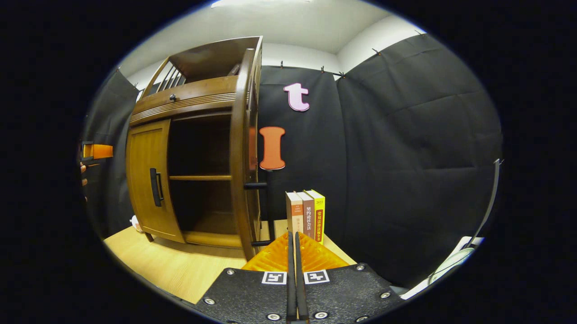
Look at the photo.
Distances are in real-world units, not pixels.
distance from the spot at pixel 193,90 to the spot at pixel 304,148 = 32 inches
distance from the spot at pixel 329,66 to the spot at pixel 347,122 = 57 inches
distance from the spot at pixel 388,207 to the spot at pixel 345,67 = 87 inches
camera range to the spot at pixel 388,207 = 28 inches
the spot at pixel 193,90 depth from viewpoint = 14 inches
the spot at pixel 345,67 depth value = 63 inches
